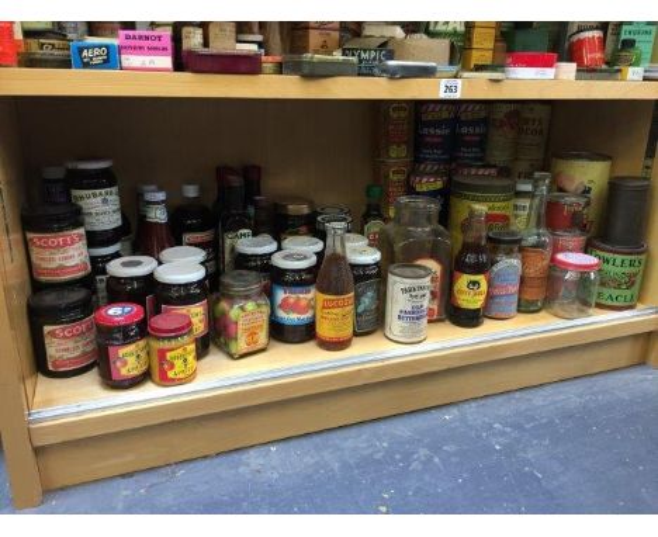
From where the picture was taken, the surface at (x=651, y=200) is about 1.44 meters away.
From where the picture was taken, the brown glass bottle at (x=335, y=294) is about 1.25 meters away.
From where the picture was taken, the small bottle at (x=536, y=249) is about 1.40 meters away.
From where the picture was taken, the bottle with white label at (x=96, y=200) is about 1.26 meters away.
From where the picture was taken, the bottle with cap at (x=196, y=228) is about 1.36 meters away.
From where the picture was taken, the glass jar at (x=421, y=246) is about 1.38 meters away.
